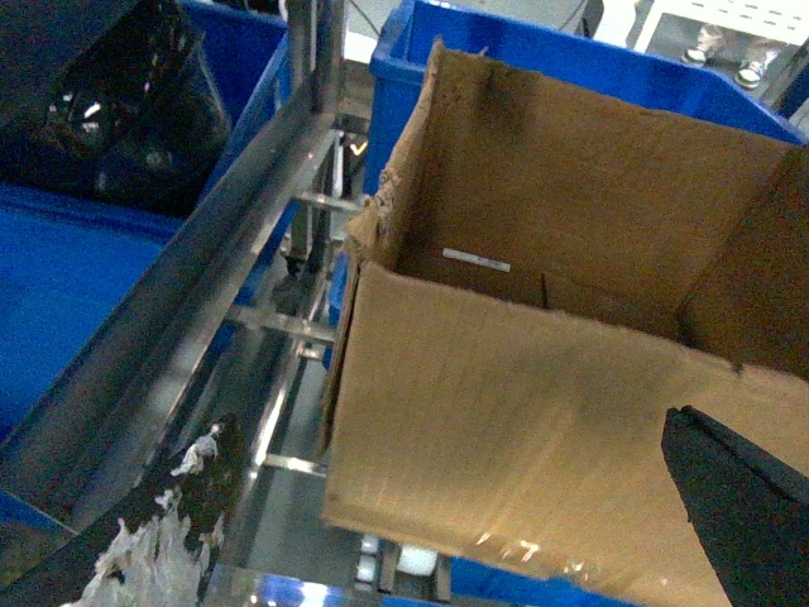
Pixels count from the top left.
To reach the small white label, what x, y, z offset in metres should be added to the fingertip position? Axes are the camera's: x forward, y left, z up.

(0.416, -0.025, 0.086)

